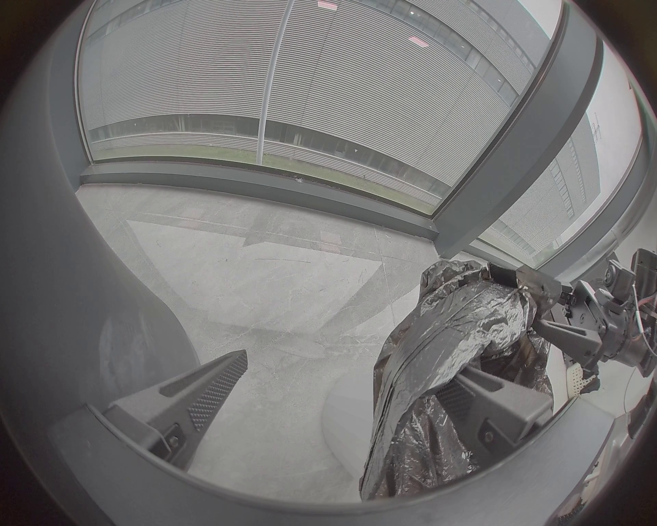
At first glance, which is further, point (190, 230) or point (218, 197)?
point (218, 197)

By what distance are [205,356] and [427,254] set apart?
0.64 metres

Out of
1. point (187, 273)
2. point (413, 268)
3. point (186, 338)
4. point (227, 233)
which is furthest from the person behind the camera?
point (413, 268)

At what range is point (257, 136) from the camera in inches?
15.04

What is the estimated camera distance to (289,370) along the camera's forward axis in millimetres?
262

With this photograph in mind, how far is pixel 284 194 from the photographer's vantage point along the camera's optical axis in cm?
44.3

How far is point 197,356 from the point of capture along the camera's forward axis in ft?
0.73

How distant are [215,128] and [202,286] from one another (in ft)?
1.32

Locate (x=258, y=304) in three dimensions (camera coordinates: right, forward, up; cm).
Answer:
(-12.6, 30.3, -7.2)

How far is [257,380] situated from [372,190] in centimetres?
57.2

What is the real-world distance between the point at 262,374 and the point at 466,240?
66.2 centimetres

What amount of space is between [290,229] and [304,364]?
0.968ft

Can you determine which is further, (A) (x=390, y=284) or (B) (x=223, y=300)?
(A) (x=390, y=284)

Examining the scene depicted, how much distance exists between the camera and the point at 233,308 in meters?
0.28

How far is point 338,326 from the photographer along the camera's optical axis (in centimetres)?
33.2

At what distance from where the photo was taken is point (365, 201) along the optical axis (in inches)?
20.46

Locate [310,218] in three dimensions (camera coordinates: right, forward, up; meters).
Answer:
(-0.048, 0.462, 0.121)

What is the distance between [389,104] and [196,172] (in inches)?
20.59

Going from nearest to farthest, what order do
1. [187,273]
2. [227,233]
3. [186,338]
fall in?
1. [186,338]
2. [187,273]
3. [227,233]

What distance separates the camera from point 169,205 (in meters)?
0.34

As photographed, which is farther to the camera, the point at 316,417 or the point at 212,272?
the point at 212,272

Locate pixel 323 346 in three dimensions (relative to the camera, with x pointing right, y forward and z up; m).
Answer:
(-0.010, 0.301, -0.146)

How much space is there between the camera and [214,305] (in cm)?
27.4
